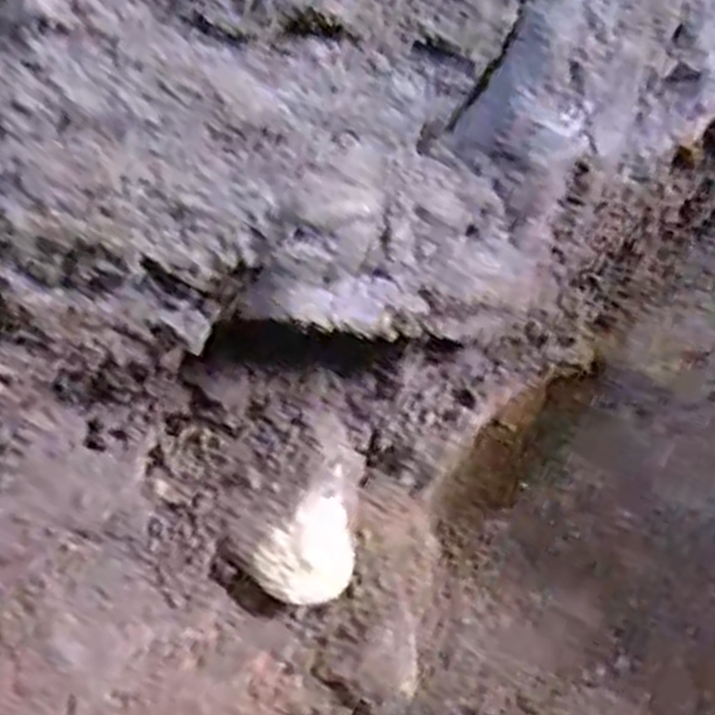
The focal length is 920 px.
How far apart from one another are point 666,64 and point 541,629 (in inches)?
12.62

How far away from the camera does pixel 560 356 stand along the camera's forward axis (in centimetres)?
51.4

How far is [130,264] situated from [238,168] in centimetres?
5.1

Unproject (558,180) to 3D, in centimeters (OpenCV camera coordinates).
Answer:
(8.5, -7.5, 37.6)

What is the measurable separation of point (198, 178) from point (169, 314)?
66mm

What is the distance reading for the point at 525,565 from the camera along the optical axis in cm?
54.7

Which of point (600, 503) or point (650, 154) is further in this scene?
point (600, 503)

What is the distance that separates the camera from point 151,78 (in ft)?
1.010

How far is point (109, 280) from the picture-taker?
34.9cm

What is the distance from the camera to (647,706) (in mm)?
515

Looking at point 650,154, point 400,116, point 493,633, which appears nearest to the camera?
point 400,116

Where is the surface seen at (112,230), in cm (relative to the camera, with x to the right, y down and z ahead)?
(-8.2, -4.4, 32.5)

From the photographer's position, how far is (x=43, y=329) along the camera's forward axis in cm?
36.2

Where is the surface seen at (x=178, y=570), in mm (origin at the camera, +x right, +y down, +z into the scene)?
(-77, 93, 429)

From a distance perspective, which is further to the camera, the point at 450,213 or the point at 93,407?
the point at 93,407

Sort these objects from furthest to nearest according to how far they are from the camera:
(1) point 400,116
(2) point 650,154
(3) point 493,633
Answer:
(3) point 493,633 > (2) point 650,154 > (1) point 400,116

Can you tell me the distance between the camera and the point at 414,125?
1.216 feet

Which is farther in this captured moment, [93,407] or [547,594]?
[547,594]

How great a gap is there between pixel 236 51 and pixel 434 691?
344 millimetres

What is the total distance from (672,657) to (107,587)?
32.4cm

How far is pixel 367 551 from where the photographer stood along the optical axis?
47.0cm

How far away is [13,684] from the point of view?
1.271 ft

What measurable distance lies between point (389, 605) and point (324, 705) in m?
0.052
